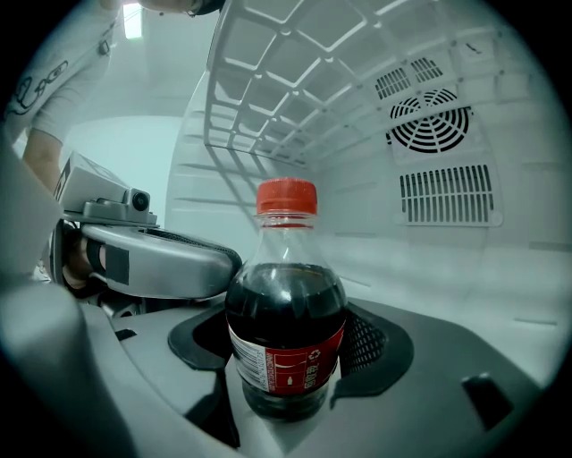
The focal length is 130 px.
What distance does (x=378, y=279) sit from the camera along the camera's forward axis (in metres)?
0.13

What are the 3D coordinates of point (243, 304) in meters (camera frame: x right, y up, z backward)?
(-0.028, -0.049, -0.078)

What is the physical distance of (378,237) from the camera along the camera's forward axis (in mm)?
133

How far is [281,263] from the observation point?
0.284ft

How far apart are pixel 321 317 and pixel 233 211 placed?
0.14m

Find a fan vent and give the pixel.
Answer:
(433, 121)

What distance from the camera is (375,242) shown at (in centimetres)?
13.5

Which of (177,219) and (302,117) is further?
(302,117)

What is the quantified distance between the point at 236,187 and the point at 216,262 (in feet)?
0.38

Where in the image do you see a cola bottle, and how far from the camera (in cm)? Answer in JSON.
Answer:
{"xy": [286, 323], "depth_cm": 7.2}

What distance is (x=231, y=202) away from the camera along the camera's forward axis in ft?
0.51

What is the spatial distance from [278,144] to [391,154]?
129 mm

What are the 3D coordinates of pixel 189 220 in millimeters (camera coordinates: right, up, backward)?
(-109, 9, -133)

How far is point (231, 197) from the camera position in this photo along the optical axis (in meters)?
0.15

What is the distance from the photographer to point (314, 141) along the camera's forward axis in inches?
5.48

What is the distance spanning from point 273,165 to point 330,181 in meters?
0.09

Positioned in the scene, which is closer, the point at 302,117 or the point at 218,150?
the point at 218,150

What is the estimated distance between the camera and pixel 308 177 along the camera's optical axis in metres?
0.21

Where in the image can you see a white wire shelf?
(295, 80)

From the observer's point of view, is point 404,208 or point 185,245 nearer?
point 185,245
